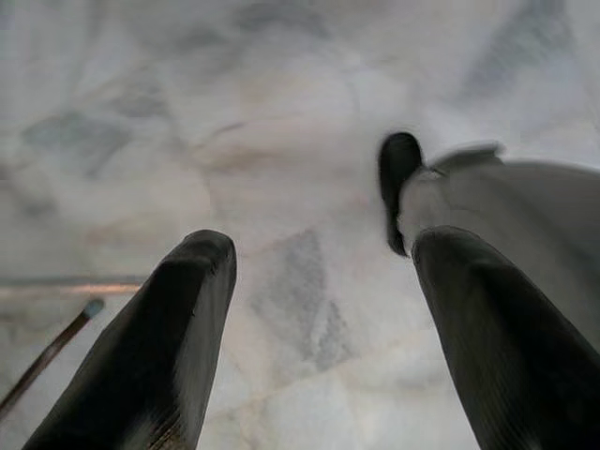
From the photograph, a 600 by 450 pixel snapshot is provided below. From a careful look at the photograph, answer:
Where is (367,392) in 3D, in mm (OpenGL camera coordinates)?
(112, -296, -676)

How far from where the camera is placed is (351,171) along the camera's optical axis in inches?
23.97

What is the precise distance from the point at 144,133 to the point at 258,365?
448mm

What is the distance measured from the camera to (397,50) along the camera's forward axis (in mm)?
570

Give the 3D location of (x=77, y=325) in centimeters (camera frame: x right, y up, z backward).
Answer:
(-40.8, -17.9, -68.0)

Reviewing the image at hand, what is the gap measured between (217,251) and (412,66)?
57.8cm

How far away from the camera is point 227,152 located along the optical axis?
0.622 meters

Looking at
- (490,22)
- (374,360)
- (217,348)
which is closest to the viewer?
(217,348)

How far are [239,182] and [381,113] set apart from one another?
251 mm

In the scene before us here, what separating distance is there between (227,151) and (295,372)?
1.328 ft

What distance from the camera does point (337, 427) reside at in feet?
2.279

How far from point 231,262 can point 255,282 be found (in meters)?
0.573

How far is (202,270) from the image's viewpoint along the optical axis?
0.238ft

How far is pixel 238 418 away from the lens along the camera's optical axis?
27.97 inches

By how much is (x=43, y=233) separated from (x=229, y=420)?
1.680 feet

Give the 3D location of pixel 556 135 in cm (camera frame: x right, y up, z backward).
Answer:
(38.3, 13.8, -57.4)

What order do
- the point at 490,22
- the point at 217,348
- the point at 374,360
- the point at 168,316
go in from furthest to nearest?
1. the point at 374,360
2. the point at 490,22
3. the point at 217,348
4. the point at 168,316

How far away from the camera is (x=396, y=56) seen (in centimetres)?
57.2

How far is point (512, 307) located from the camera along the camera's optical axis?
6.4 cm

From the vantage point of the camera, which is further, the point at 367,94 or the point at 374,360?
the point at 374,360

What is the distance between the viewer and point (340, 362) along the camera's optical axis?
670 mm

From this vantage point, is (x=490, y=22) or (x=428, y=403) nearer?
(x=490, y=22)
